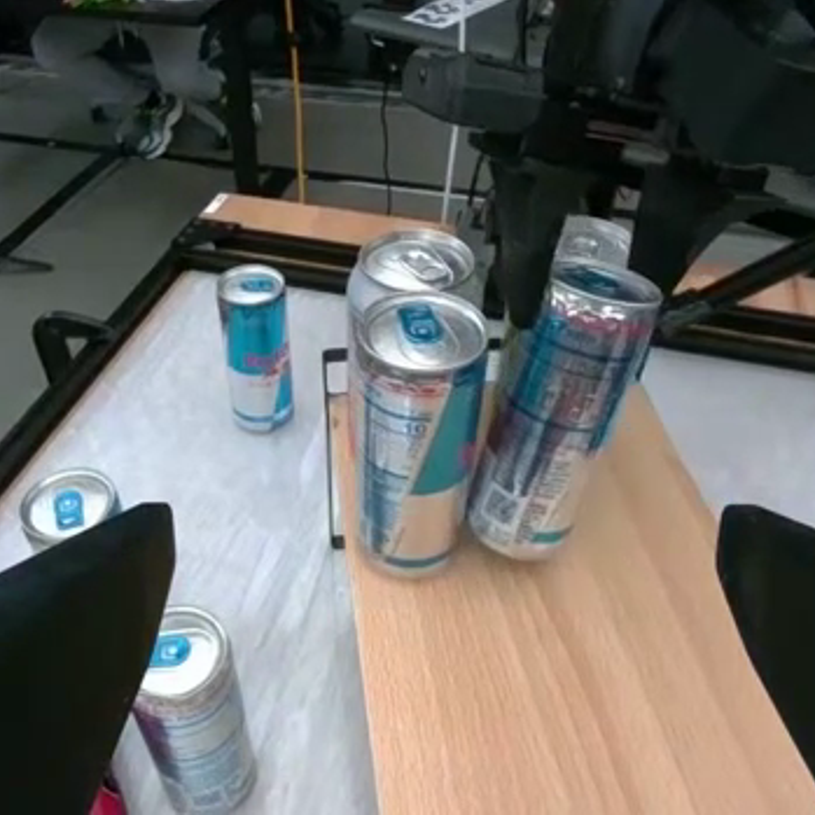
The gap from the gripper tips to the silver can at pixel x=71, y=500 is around 358 mm.
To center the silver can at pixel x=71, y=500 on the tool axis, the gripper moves 178 mm to the left and 139 mm down.
